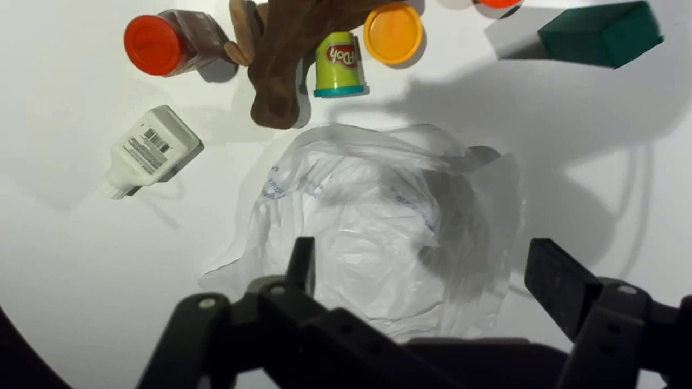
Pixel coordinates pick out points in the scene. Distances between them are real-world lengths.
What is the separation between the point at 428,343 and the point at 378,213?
36.9 centimetres

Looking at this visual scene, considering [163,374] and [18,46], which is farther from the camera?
[18,46]

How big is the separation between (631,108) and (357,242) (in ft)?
1.08

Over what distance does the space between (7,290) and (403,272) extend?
1.767ft

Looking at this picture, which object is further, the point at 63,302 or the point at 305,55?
the point at 63,302

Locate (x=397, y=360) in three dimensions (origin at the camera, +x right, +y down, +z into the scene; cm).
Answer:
(1.0, 3.3, 8.0)

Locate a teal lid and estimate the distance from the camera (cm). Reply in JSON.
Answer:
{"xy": [339, 92], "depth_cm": 38.4}

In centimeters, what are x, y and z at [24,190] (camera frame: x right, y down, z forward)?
(-39.2, -0.8, 48.1)

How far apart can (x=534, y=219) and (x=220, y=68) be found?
0.39 m

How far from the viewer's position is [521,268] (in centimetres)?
49.8

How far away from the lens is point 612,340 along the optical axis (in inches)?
3.43

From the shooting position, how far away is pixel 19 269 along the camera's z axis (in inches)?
20.77

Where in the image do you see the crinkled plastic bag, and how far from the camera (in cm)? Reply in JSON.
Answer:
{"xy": [367, 259], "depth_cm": 48.9}

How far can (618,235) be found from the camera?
479mm

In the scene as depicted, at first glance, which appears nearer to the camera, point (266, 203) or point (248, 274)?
point (266, 203)

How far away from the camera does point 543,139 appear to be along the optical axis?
0.43 meters

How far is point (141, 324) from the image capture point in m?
0.56

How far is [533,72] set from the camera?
40.5cm

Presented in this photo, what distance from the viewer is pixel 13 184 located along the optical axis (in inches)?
18.81
